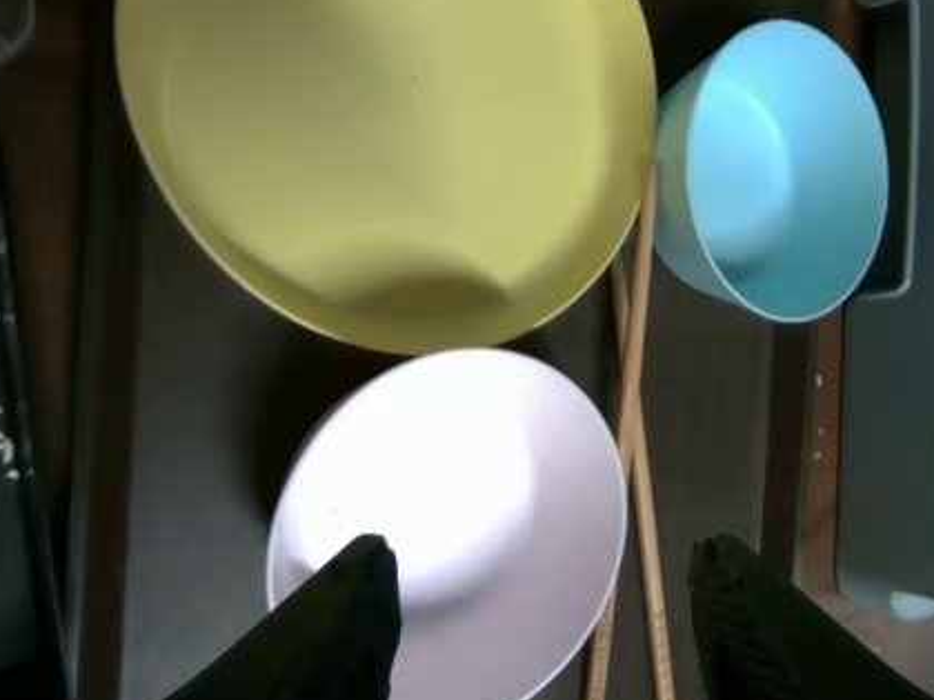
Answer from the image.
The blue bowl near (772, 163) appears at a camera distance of 34 centimetres.
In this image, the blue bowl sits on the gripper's right.
